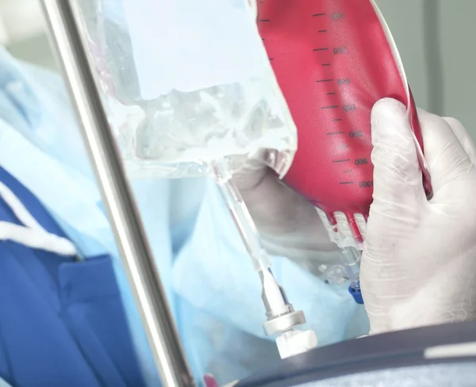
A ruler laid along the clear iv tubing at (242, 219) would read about 7 centimetres.
